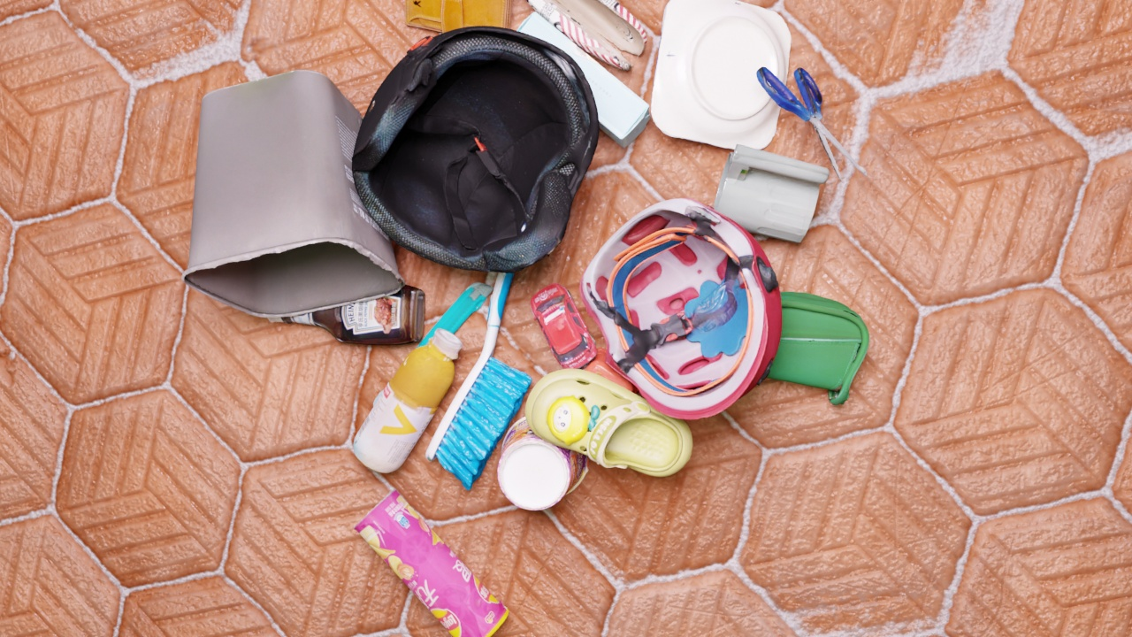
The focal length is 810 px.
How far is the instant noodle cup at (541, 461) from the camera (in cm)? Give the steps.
Edges: (505, 432), (581, 481)
Real span ~ 10.8 cm
Apparent span = sqrt((581 - 505)**2 + (481 - 432)**2) = 90 px
Distance = focal length * real span / apparent span = 810 * 10.8 / 90 = 97.2 cm
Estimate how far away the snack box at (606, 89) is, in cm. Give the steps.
Edges: (518, 28), (642, 131)
Real span ~ 18.6 cm
Apparent span = sqrt((642 - 518)**2 + (131 - 28)**2) = 161 px
Distance = focal length * real span / apparent span = 810 * 18.6 / 161 = 93.6 cm
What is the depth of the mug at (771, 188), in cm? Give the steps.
Edges: (719, 181), (816, 207)
Real span ~ 11.1 cm
Apparent span = sqrt((816 - 719)**2 + (207 - 181)**2) = 100 px
Distance = focal length * real span / apparent span = 810 * 11.1 / 100 = 89.9 cm
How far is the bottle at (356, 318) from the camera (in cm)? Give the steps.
Edges: (269, 319), (424, 318)
Real span ~ 19.2 cm
Apparent span = sqrt((424 - 269)**2 + (319 - 318)**2) = 155 px
Distance = focal length * real span / apparent span = 810 * 19.2 / 155 = 100.3 cm
